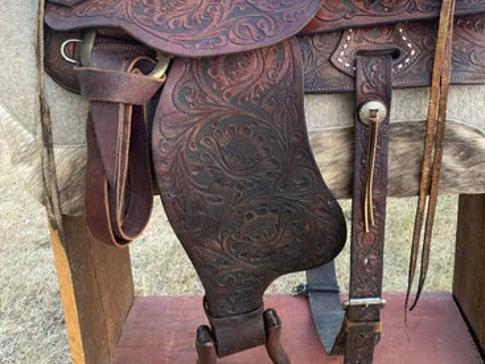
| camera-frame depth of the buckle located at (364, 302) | 850mm. |
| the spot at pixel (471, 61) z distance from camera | 803mm. |
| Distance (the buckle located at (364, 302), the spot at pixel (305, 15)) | 377mm. |
